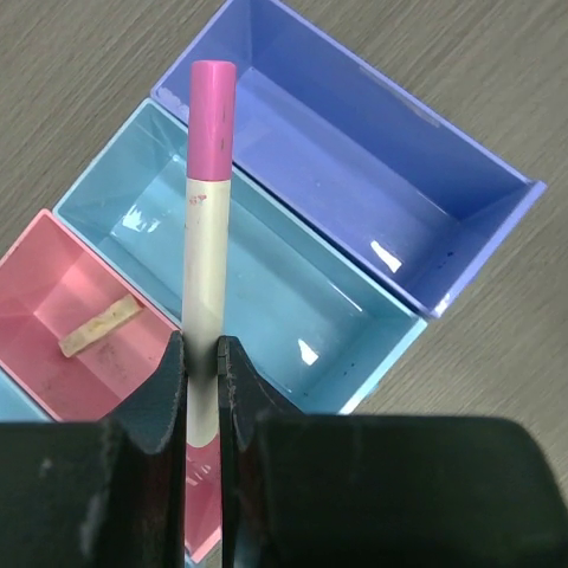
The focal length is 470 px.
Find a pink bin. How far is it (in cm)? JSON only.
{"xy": [50, 284], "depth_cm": 28.9}
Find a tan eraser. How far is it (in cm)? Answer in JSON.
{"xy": [124, 310], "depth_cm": 27.1}
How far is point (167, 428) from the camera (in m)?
0.077
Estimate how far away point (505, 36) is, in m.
0.271
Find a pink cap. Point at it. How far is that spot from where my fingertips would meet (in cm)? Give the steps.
Where the fingertips would meet: at (208, 343), depth: about 14.9 cm
Pink cap: at (213, 77), depth: about 11.8 cm
Forward = object depth - fingertip depth = 11.8 - 14.9 = -3.1 cm
Right of the fingertips: about 0.2 cm
Down from the fingertips: about -7.2 cm
Straight-line distance = sqrt(forward^2 + right^2 + down^2) = sqrt((-3.1)^2 + 0.2^2 + (-7.2)^2) = 7.8 cm
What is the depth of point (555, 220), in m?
0.263
